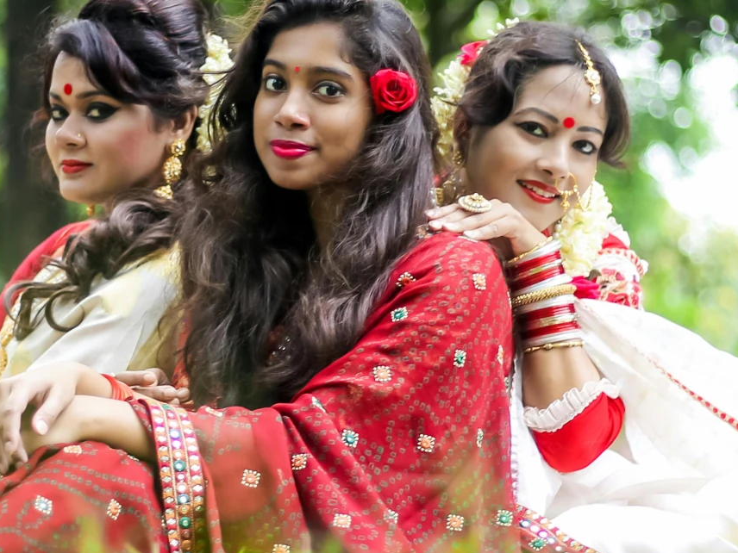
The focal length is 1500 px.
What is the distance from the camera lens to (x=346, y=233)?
3073mm

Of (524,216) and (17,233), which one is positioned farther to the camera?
(17,233)

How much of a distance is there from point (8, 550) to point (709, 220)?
90.2 ft

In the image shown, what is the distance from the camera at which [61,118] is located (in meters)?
3.71

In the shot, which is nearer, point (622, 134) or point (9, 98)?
point (622, 134)

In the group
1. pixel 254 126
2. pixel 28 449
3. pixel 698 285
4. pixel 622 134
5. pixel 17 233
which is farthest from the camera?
pixel 698 285

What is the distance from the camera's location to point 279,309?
3159 millimetres

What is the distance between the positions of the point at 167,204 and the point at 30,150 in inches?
46.9

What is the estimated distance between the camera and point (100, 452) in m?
2.65

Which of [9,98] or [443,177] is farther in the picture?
[9,98]

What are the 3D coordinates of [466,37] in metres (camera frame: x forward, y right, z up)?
(12.17, 0.78, 1.93)

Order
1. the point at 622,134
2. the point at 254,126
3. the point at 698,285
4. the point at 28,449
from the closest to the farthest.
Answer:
the point at 28,449
the point at 254,126
the point at 622,134
the point at 698,285

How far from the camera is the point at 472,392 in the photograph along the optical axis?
2.87 metres

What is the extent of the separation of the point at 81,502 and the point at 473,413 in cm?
77

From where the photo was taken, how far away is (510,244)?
3288mm

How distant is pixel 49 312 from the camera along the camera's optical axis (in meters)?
3.38

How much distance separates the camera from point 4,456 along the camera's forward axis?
8.66 ft

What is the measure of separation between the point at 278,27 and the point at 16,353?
963 mm

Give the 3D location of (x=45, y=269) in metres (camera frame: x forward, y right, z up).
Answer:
(3.67, -0.80, 0.02)

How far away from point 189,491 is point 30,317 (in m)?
0.98

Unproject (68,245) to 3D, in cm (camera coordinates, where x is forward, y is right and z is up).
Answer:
(352, -71, 7)

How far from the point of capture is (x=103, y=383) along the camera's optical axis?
9.18ft

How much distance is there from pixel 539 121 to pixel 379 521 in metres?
1.32
